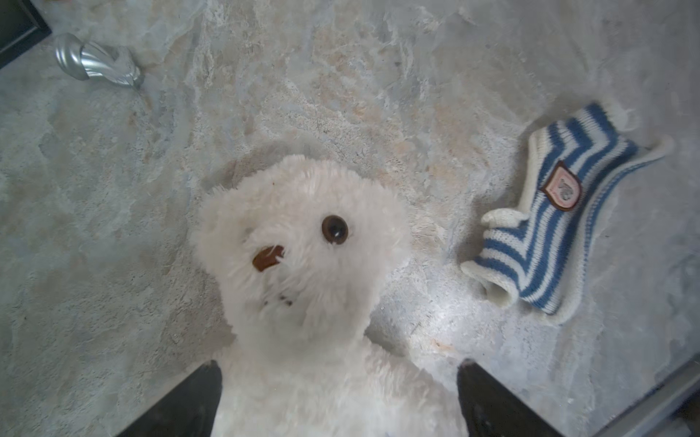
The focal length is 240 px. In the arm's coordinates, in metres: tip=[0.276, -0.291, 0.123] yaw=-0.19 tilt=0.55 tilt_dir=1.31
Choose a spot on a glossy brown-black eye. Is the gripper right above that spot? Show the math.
Glossy brown-black eye: at (334, 226)
Going straight down, the gripper lands at: (333, 348)
Error right in the picture: about 0.000 m
Error up in the picture: about 0.057 m
Picture right, in the arm's axes = (cos(yaw), sin(yaw)) = (cos(-0.19), sin(-0.19)) = (0.982, -0.189)
Picture up, in the arm's axes = (-sin(yaw), cos(yaw)) = (0.189, 0.982)
Move = error right * picture right + error up * picture up = 0.000 * (0.982, -0.189) + 0.057 * (0.189, 0.982) = (0.011, 0.056) m
New position = tip + move = (0.276, -0.291) + (0.011, 0.056) = (0.287, -0.235) m
Distance to move = sqrt(0.011^2 + 0.056^2) = 0.057 m
Lined up (within 0.02 m)? 0.057 >= 0.02, so no
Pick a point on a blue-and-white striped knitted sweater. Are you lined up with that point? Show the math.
Blue-and-white striped knitted sweater: at (528, 264)
Going straight down, the gripper lands at: (333, 348)
Error right in the picture: about 0.159 m
Error up in the picture: about 0.034 m
Picture right, in the arm's axes = (cos(yaw), sin(yaw)) = (cos(-0.19), sin(-0.19)) = (0.982, -0.189)
Picture up, in the arm's axes = (-sin(yaw), cos(yaw)) = (0.189, 0.982)
Move = error right * picture right + error up * picture up = 0.159 * (0.982, -0.189) + 0.034 * (0.189, 0.982) = (0.163, 0.003) m
New position = tip + move = (0.276, -0.291) + (0.163, 0.003) = (0.439, -0.288) m
Distance to move = sqrt(0.163^2 + 0.003^2) = 0.163 m
Lined up (within 0.02 m)? 0.163 >= 0.02, so no
